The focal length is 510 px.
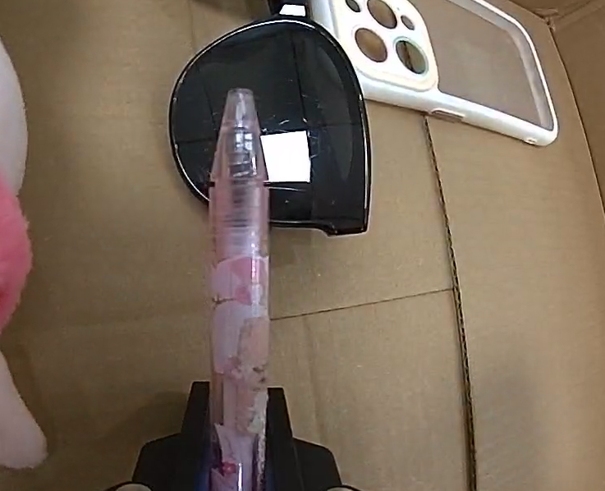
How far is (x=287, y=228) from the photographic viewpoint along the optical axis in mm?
150

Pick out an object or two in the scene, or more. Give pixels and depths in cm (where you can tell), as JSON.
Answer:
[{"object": "black sunglasses", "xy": [275, 126], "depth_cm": 13.3}, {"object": "cardboard box", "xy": [505, 273], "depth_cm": 20.4}, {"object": "white phone case", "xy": [447, 43], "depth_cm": 21.5}, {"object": "clear pink pen", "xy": [240, 290]}]

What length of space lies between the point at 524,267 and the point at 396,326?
86mm

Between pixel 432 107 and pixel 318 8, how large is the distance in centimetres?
5.8

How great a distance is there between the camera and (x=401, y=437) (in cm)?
16.0

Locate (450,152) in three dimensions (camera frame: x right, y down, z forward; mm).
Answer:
(61, -38, 199)

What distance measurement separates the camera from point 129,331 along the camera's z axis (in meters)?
0.118

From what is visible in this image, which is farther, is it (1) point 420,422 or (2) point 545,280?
(2) point 545,280

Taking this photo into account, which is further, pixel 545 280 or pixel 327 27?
pixel 545 280

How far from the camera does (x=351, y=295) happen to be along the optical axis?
158 mm

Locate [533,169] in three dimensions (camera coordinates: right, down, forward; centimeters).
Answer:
(11.7, -3.8, 23.4)

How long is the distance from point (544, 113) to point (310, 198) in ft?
0.559

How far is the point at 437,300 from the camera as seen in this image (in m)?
0.179

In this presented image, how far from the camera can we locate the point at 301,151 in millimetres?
135

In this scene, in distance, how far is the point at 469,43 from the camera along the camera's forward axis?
227mm

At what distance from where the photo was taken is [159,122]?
0.133 meters

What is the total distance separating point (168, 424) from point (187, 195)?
0.061 metres

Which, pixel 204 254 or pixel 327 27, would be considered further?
pixel 327 27
